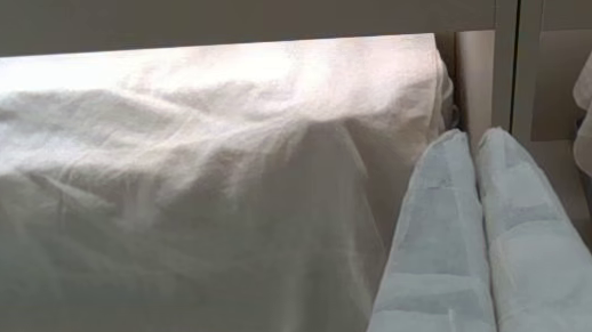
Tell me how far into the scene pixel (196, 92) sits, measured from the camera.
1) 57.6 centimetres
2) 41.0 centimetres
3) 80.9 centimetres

3) 80.9 centimetres

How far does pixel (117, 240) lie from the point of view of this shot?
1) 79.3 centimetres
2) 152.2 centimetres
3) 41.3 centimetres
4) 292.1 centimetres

1) 79.3 centimetres

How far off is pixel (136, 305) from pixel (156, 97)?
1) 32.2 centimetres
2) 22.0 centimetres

2) 22.0 centimetres

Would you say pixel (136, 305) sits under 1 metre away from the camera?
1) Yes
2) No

1) Yes

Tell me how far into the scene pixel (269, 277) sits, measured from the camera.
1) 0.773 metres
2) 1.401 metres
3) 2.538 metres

1) 0.773 metres

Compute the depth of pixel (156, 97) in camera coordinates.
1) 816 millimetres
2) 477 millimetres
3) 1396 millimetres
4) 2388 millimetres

1) 816 millimetres

